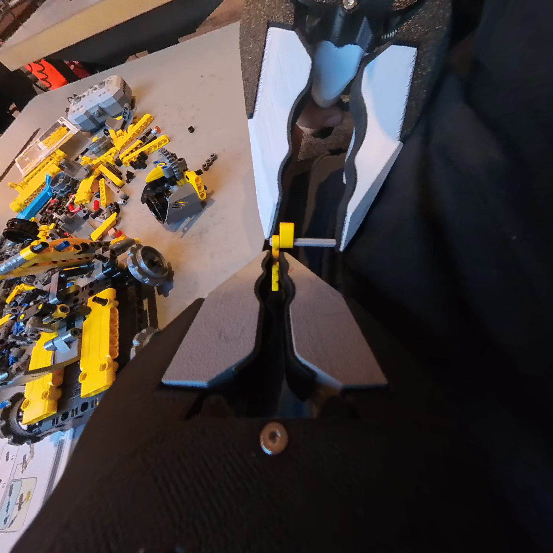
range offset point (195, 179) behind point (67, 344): 5.4 centimeters.
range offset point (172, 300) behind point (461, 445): 15.4 centimeters.
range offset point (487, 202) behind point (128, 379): 3.4 centimeters.
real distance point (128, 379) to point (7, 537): 23.4 centimeters.
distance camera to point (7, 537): 16.2 centimeters.
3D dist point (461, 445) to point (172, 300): 20.5 centimeters.
